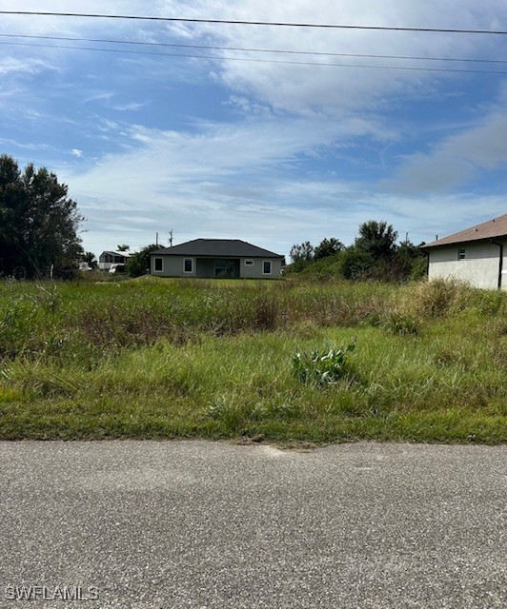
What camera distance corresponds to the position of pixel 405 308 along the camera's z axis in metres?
10.2

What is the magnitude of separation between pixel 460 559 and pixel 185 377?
141 inches

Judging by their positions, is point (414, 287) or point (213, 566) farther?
point (414, 287)

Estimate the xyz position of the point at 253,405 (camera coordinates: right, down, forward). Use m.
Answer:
(0.00, 1.06, 4.14)

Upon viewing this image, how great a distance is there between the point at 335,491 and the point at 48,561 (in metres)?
1.73

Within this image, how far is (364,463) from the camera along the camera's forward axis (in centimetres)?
308

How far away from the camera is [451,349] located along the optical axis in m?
6.41

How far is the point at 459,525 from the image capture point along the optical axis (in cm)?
232

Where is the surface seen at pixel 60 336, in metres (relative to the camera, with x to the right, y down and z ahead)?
(-3.13, 0.52, 6.46)

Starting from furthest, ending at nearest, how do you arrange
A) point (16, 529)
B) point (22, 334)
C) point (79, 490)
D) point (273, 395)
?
point (22, 334)
point (273, 395)
point (79, 490)
point (16, 529)

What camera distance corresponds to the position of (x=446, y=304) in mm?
11203

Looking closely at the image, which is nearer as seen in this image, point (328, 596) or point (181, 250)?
point (328, 596)

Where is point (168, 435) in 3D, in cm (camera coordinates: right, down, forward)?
(-77, 118, 358)

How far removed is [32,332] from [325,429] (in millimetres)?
5275

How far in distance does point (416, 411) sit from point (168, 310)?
6037 millimetres

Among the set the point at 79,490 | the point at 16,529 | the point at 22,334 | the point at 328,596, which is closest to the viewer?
the point at 328,596

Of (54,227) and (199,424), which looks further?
(54,227)

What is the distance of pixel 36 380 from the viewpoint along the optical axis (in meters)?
4.76

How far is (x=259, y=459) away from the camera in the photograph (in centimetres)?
316

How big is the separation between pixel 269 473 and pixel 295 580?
40.6 inches

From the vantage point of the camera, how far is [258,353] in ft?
21.0

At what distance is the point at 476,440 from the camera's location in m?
3.54

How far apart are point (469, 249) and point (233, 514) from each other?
26.5m
